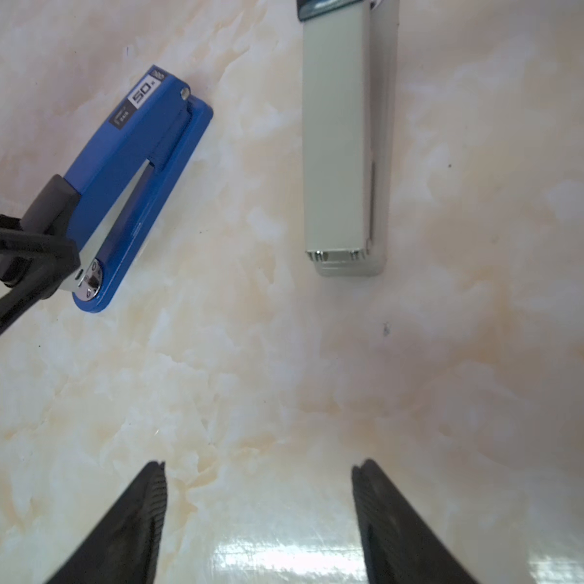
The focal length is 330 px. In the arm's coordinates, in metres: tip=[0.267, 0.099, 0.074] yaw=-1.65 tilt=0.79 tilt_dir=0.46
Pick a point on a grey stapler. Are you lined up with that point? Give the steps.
Grey stapler: at (349, 29)
Spot straight below the gripper: (318, 433)
Offset right in the picture ≈ 0.033 m
Offset up in the picture ≈ 0.140 m
Picture right, in the arm's axes = (cos(yaw), sin(yaw)) = (cos(-1.65), sin(-1.65)) = (-0.079, -0.997)
Picture up, in the arm's axes = (-sin(yaw), cos(yaw)) = (0.997, -0.079)
Move = offset right * picture right + offset up * picture up = 0.033 * (-0.079, -0.997) + 0.140 * (0.997, -0.079) = (0.137, -0.044) m
Goal = tip + move = (0.267, 0.099) + (0.137, -0.044) = (0.404, 0.055) m
Length of the move = sqrt(0.137^2 + (-0.044)^2) = 0.144 m
Lined up (within 0.02 m)? 0.144 >= 0.02, so no
